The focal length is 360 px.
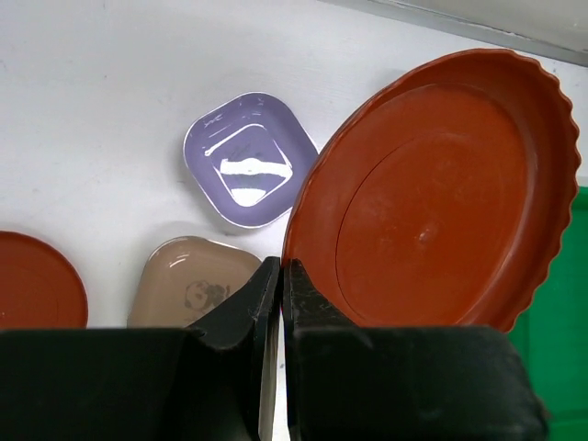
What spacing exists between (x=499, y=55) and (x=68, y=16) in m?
0.463

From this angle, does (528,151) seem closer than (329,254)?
No

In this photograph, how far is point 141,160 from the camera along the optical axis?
1.351 ft

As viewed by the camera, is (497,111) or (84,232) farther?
(84,232)

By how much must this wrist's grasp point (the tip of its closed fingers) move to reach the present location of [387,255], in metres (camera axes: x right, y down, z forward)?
(0.048, -0.002, 0.017)

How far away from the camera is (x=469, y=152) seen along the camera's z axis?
0.166 meters

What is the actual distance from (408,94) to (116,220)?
0.360 m

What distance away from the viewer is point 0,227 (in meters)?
0.369

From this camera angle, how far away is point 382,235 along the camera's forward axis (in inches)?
6.36

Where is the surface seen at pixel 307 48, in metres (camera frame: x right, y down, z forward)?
(0.014, -0.238, 0.480)

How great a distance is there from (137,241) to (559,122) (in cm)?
39.1

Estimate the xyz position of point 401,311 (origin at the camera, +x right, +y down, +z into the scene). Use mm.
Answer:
(53, 44, 182)

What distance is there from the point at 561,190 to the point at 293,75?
365 mm

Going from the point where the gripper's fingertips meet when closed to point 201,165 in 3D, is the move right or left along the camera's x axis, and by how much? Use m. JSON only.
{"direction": "left", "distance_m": 0.105}

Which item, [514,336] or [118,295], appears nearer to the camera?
[118,295]

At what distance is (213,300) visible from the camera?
0.420m

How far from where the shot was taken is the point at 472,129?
160 millimetres

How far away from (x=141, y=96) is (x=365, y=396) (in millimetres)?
461

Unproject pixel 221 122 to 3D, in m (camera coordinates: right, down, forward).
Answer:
(-0.088, -0.122, 0.424)

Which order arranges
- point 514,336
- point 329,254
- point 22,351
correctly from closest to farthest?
1. point 22,351
2. point 329,254
3. point 514,336

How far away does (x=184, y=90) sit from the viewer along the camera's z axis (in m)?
0.431

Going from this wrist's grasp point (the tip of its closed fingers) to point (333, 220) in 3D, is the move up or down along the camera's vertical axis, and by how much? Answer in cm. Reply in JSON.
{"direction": "up", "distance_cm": 1.9}

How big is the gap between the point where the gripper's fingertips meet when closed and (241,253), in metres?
0.267

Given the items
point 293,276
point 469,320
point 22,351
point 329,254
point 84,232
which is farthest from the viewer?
point 84,232

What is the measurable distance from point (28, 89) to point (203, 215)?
0.230 m

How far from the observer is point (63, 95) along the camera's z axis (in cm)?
39.6

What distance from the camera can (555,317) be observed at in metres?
0.551
